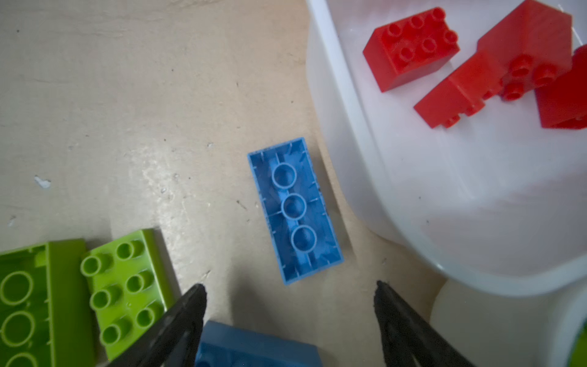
[request] If you flipped this picture across its vertical axis, on which side of the lime green lego @ (x=131, y=298) would the small red lego @ (x=410, y=46) be: left or right?
[reply] Left
[request] Which way would you flick the lime green lego @ (x=131, y=298), right or left from the camera's view, to widen its gap to the blue lego @ (x=306, y=247)?
[reply] Left
[request] Would cropping away the left half of this picture keep the small red lego @ (x=410, y=46) in view?
[reply] Yes
